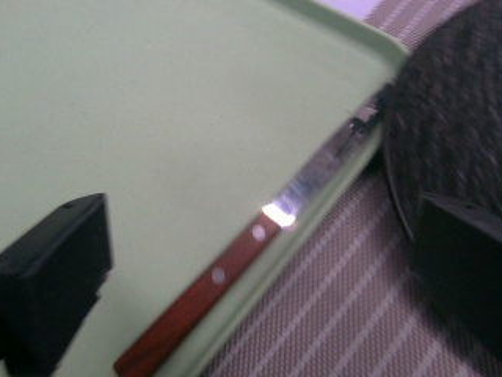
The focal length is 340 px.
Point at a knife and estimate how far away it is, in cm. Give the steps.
Pixel: (149, 351)
Edges: (248, 224), (269, 244)
Apparent size = √((269 - 248)² + (244 - 224)²) = 29 px
Real size ≈ 1.4 cm
Depth = focal length × real size / apparent size = 340 × 1.4 / 29 = 16.4 cm
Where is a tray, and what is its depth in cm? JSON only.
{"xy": [165, 104], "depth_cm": 20.9}
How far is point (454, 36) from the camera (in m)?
0.18
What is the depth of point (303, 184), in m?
0.18
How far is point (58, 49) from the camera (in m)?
0.24
